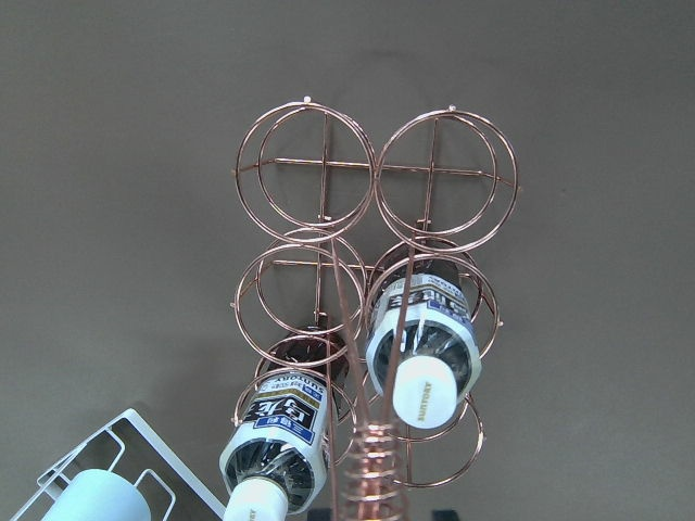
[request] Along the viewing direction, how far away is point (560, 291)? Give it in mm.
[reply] ~435 mm
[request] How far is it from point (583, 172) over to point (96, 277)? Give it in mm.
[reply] ~432 mm
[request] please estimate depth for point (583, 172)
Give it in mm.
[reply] ~409 mm
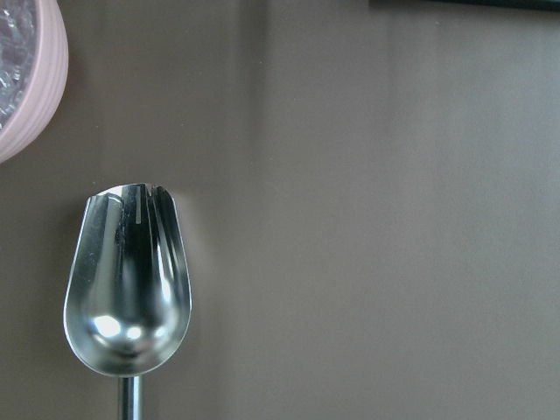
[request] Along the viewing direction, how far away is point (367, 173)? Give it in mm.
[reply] ~340 mm
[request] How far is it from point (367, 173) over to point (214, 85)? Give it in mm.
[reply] ~147 mm
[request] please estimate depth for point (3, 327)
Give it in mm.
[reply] ~347 mm
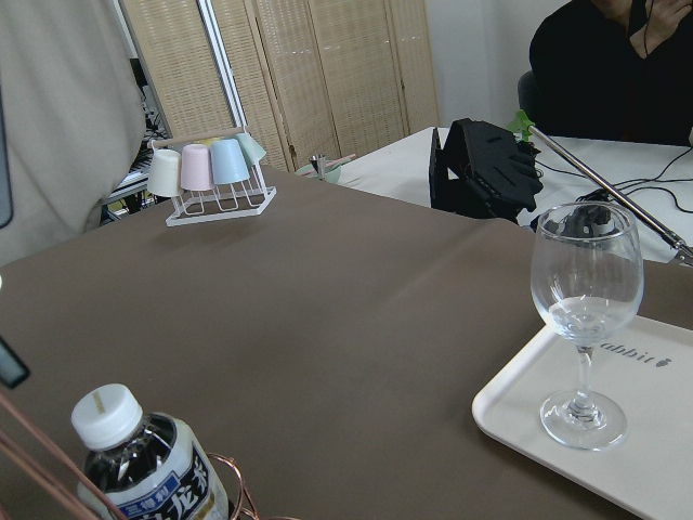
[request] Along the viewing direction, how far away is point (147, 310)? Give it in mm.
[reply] ~799 mm
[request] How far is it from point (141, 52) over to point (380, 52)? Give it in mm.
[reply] ~1077 mm
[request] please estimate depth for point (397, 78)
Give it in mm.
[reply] ~2383 mm
